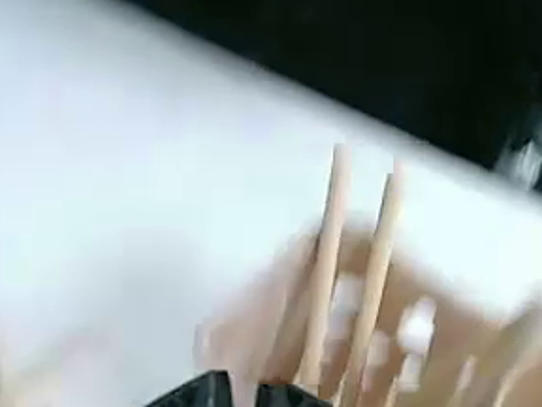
The real-world distance between pixel (164, 268) and pixel (488, 294) is approximately 17 centimeters.
Of pixel (113, 402) and pixel (488, 294), the shallower in depth is pixel (113, 402).
Measured from the camera, pixel (130, 185) is 47 centimeters away.
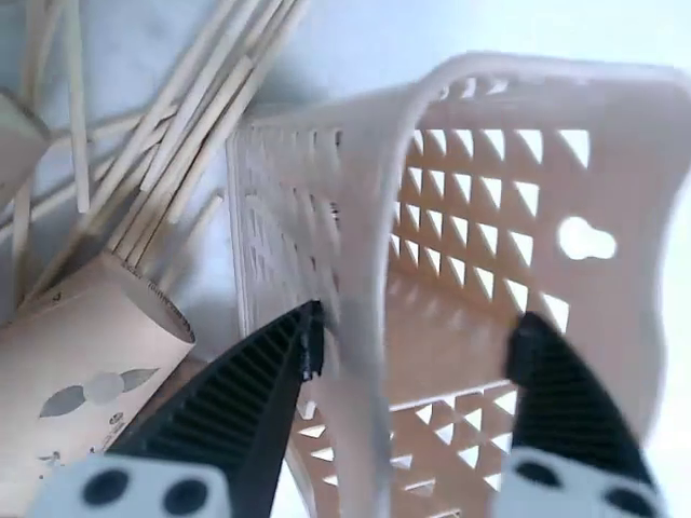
The real-world distance between pixel (222, 439) and pixel (31, 63) is approximately 19 centimeters.
Of pixel (97, 54) and pixel (222, 439), the shallower in depth is pixel (222, 439).
Measured from the camera, pixel (183, 24) is 21 centimeters away.
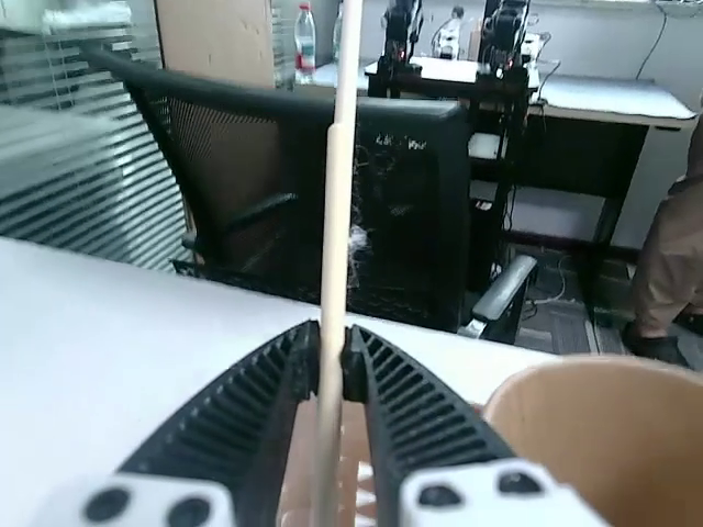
The real-world distance between pixel (326, 374) and pixel (397, 90) is approximately 104 centimeters.
Of pixel (611, 92) and pixel (443, 433), the shallower in depth is pixel (443, 433).
Measured from the camera, pixel (397, 90) is 109 centimeters away.
